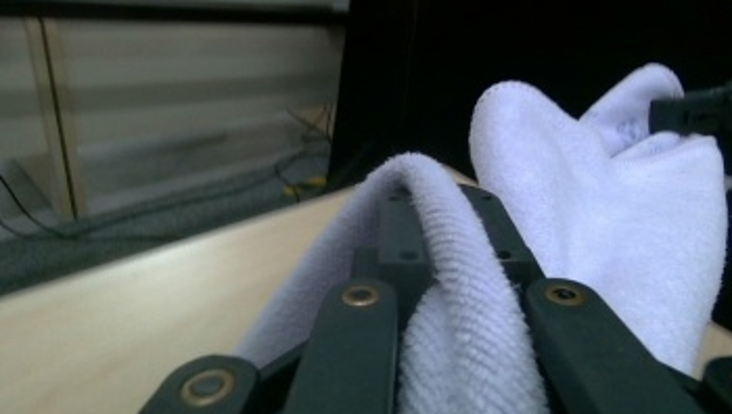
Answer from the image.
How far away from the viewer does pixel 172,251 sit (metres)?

0.469

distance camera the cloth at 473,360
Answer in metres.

0.060

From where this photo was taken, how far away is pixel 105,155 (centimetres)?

175.8

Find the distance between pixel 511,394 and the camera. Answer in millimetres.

57

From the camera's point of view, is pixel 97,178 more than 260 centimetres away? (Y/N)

N

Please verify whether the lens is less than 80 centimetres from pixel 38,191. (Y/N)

N

